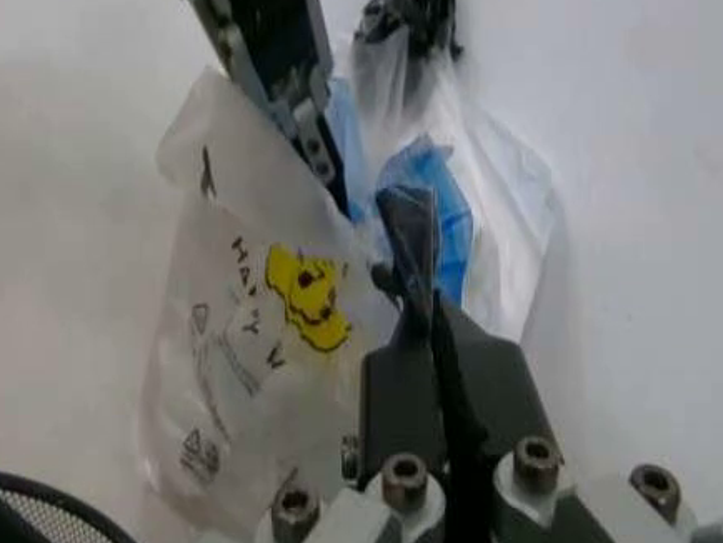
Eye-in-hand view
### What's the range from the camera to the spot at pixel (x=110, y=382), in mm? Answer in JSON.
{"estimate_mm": 590}

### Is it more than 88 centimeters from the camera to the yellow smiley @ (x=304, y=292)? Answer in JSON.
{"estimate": false}

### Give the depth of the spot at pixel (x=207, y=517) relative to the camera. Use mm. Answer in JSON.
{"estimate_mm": 482}

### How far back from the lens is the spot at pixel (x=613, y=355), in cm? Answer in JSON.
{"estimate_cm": 44.1}

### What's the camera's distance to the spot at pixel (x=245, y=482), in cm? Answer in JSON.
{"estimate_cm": 47.4}

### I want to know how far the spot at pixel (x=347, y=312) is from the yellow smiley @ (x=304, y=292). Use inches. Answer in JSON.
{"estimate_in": 1.7}

